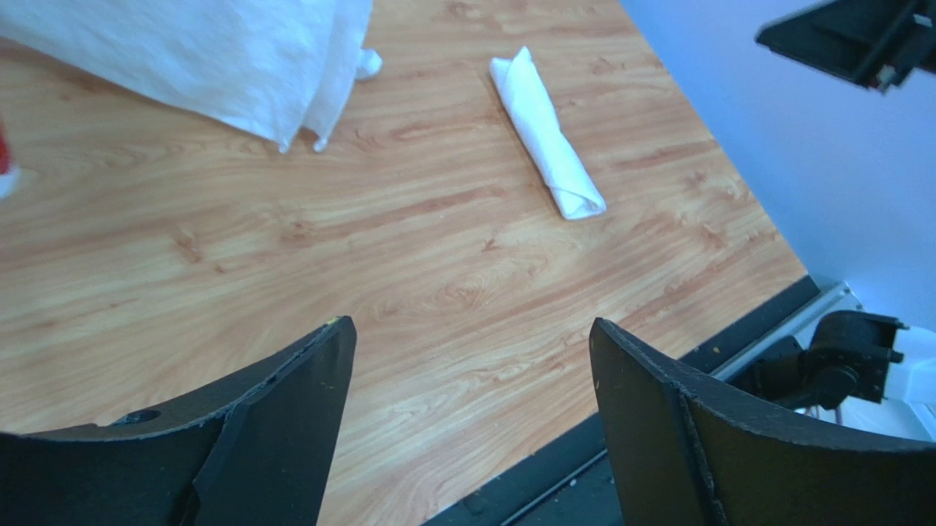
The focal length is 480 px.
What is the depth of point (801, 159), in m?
0.72
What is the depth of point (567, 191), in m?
0.56
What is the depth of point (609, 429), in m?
0.13
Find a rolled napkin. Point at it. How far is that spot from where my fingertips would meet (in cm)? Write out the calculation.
Where the fingertips would meet: pixel (472, 328), depth ≈ 14.9 cm
Rolled napkin: pixel (546, 137), depth ≈ 56.8 cm
Forward = object depth − fingertip depth = 56.8 − 14.9 = 41.9 cm
Right of the fingertips ≈ 8.7 cm
Down from the fingertips ≈ -17.5 cm
Straight-line distance = √(forward² + right² + down²) = √(41.9² + 8.7² + (-17.5)²) = 46.2 cm
